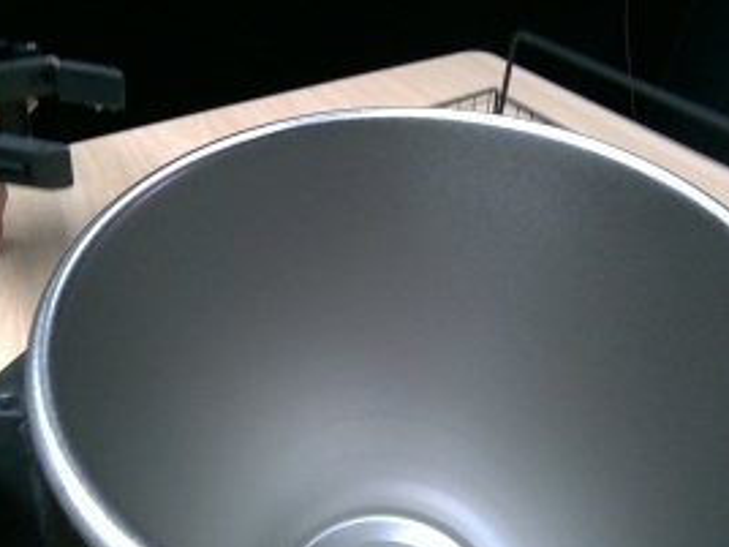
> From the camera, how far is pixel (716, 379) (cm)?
7.0 cm.
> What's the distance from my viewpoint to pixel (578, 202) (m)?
0.085 m.
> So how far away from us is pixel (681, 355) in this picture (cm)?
7.5 cm.
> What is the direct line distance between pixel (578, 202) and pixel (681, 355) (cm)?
2.4 cm.
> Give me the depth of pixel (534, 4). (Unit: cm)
132.5 cm.
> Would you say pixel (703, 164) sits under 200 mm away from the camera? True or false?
False.
